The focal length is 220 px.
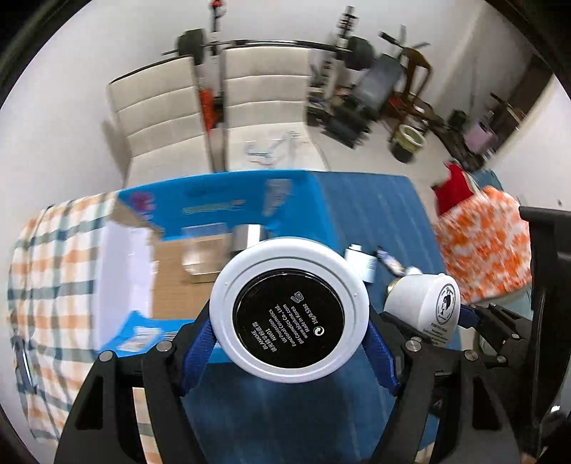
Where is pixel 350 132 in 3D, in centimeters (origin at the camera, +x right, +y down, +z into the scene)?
(49.5, -85.1, 148.1)

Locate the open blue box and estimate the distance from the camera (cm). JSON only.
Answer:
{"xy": [221, 203], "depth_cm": 33.8}

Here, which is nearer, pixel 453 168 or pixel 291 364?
pixel 291 364

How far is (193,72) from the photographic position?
0.625m

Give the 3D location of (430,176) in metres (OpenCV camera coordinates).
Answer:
(1.291, -0.603, 1.598)

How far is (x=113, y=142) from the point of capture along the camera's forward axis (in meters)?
0.799

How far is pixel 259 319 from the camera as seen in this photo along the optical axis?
91 mm

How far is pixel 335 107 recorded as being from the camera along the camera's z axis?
57.84 inches

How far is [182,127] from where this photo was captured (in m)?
0.818

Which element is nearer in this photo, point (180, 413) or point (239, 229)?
point (180, 413)

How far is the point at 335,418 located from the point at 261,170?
417 millimetres

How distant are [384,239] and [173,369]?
439 millimetres

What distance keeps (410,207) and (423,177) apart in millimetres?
1502

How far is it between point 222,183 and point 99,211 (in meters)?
0.340

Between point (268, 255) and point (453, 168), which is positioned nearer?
point (268, 255)

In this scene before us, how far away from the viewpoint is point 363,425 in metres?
0.270

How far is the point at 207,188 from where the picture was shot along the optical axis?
31.1 cm

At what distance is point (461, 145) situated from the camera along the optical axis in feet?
6.084

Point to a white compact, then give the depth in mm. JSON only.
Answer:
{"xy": [289, 311], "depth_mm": 91}
